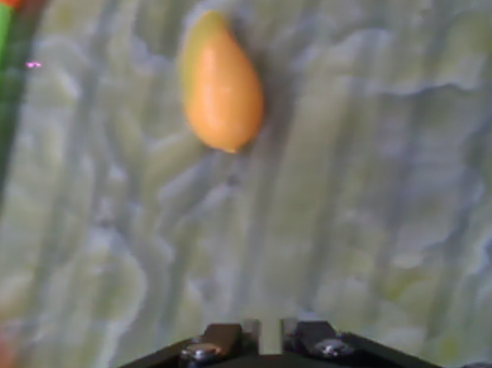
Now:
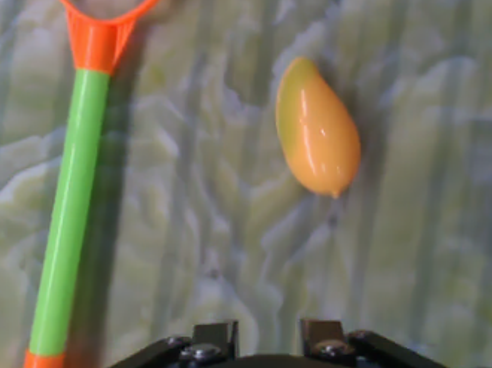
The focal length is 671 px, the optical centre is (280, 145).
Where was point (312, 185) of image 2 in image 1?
[211, 142]
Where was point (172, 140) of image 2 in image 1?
[74, 83]
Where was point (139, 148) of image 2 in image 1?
[39, 87]
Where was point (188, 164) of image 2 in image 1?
[89, 110]
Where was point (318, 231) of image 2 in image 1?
[216, 190]
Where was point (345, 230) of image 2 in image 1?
[244, 191]
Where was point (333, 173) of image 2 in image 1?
[233, 132]
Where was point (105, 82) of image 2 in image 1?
[6, 16]
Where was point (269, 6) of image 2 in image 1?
out of view
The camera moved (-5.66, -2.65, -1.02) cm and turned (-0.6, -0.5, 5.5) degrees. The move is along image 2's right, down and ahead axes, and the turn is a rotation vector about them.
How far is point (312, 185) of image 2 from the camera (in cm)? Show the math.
In image 1: (211, 142)
Lens distortion: small
With the camera's turn undone = (211, 142) rotated by (0.6, 0.5, -5.5) degrees = (217, 141)
Shift in x = 217 - 312 = -95 px
Pixels from centre = 217 - 280 = -63 px
Depth = (focal length · move right - pixels from centre · move ahead) / shift = (671 · (-5.66) - (-63) · (-1.02)) / (-95) = (-3797.86 - 64.26) / (-95) = -3862.12 / (-95) = 40.7 cm
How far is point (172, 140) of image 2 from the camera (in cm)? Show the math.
In image 1: (74, 83)
Lens distortion: small
With the camera's turn undone = (74, 83) rotated by (0.6, 0.5, -5.5) degrees = (75, 96)
Shift in x = 75 - 172 = -97 px
Pixels from centre = 75 - 280 = -205 px
Depth = (focal length · move right - pixels from centre · move ahead) / shift = (671 · (-5.66) - (-205) · (-1.02)) / (-97) = (-3797.86 - 209.1) / (-97) = -4006.96 / (-97) = 41.3 cm
